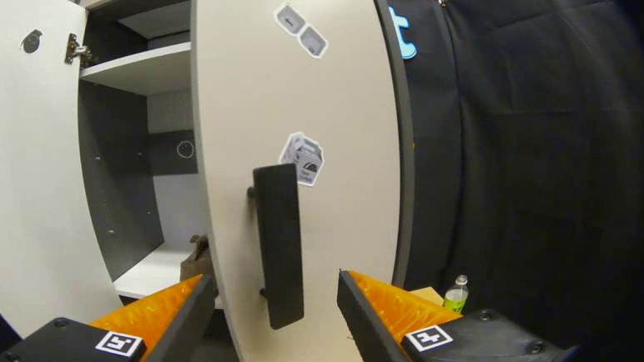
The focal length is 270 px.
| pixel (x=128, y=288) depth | 362 millimetres |
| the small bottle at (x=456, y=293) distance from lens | 611 millimetres |
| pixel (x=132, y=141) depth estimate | 487 millimetres |
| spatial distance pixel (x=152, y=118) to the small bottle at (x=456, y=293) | 974 millimetres |
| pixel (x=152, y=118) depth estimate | 570 millimetres |
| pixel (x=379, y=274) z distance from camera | 360 millimetres |
